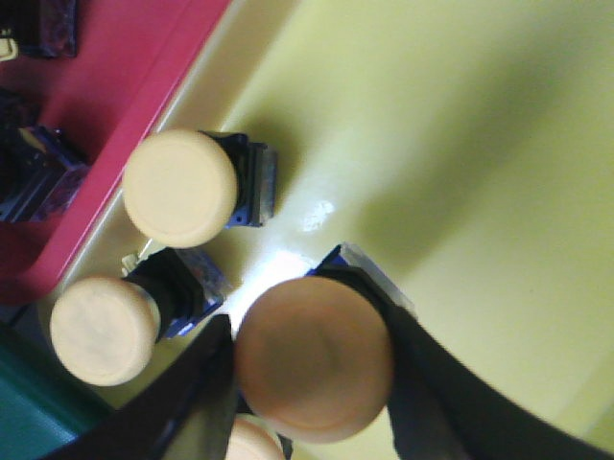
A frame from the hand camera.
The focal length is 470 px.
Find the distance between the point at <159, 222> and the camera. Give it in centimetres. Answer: It's about 15.3 centimetres away.
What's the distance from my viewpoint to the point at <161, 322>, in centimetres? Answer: About 17.6 centimetres.
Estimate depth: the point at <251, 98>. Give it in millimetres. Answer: 222 millimetres from the camera.
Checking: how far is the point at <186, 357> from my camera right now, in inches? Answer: The point at <186, 357> sits about 3.6 inches away.
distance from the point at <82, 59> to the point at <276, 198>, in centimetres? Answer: Estimated: 11.7 centimetres.
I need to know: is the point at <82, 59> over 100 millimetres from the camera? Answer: Yes.
